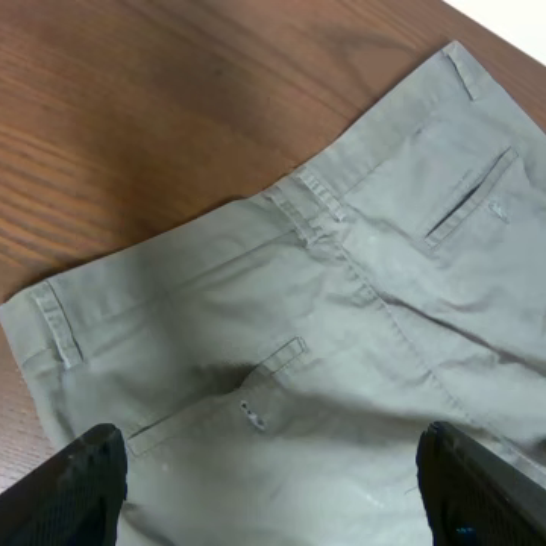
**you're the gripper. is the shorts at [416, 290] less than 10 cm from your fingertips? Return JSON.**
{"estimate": false}

